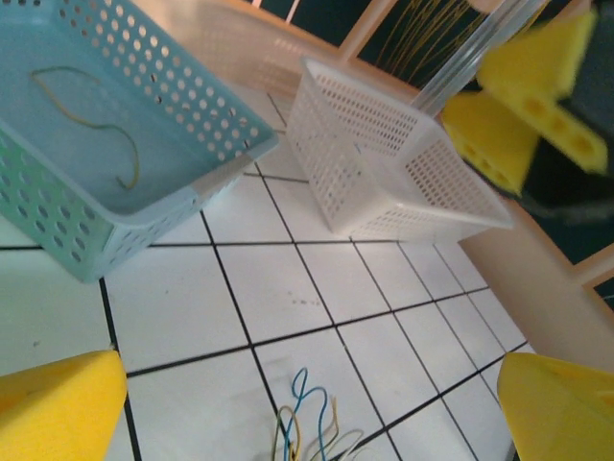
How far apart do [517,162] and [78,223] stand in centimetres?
25.3

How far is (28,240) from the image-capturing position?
0.835ft

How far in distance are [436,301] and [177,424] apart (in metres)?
0.380

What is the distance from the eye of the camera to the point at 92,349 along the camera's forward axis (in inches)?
9.33

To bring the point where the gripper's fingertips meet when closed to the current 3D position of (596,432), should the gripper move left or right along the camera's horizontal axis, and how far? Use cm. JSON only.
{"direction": "right", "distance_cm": 4.9}

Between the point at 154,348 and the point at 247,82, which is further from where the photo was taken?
the point at 247,82

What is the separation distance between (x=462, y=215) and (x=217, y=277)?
0.308 metres

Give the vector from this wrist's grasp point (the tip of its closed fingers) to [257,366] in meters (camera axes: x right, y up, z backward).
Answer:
(-0.039, -0.071, -0.203)

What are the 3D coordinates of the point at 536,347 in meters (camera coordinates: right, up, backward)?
(0.395, -0.195, -0.641)

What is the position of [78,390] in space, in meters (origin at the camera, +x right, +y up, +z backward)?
(-0.046, -0.032, -0.076)

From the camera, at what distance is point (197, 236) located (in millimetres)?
343

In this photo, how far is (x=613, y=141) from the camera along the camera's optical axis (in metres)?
0.135

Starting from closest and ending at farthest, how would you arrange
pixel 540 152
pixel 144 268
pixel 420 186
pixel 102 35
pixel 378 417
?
pixel 540 152 → pixel 144 268 → pixel 378 417 → pixel 102 35 → pixel 420 186

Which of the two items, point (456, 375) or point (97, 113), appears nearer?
point (97, 113)

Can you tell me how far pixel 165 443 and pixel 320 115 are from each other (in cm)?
36.7

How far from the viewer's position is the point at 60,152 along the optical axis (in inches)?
12.21

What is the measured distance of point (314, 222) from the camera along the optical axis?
465 mm

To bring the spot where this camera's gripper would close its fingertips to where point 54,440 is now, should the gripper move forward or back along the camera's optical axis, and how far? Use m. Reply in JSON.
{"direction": "back", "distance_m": 0.024}

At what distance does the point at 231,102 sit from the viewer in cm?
37.1

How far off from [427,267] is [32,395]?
21.32 inches

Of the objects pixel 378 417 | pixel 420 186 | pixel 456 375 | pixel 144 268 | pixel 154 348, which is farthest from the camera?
pixel 420 186

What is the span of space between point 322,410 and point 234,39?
1.550 feet

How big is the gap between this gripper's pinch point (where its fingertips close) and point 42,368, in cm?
5.9

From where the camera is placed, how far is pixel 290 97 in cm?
64.3

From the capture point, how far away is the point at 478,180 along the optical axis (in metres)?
0.630

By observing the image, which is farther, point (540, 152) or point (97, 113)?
point (97, 113)

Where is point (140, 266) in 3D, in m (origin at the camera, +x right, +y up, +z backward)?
(-0.127, -0.026, -0.292)
